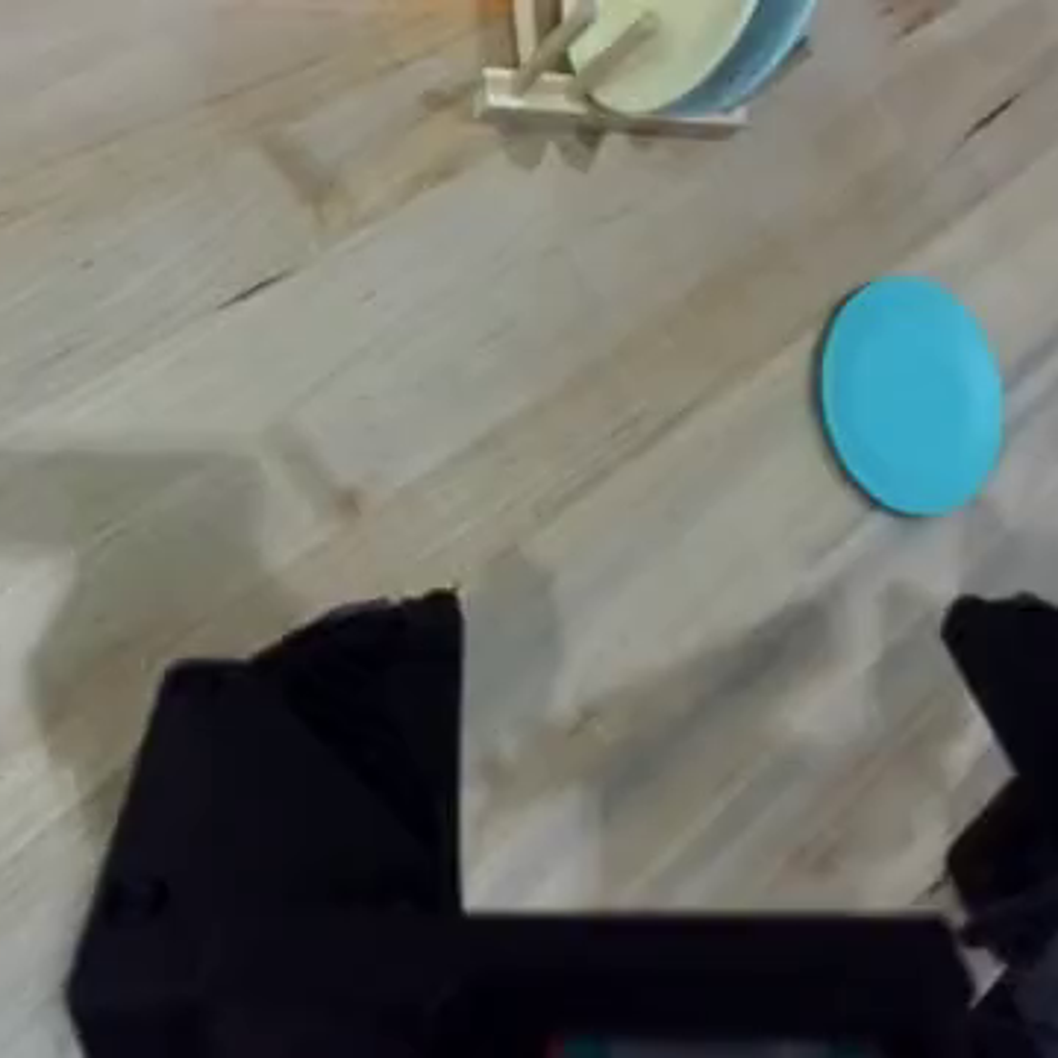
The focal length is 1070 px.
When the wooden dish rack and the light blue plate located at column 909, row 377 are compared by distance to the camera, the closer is the wooden dish rack.
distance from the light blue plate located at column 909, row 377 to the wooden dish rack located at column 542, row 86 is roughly 0.226 meters
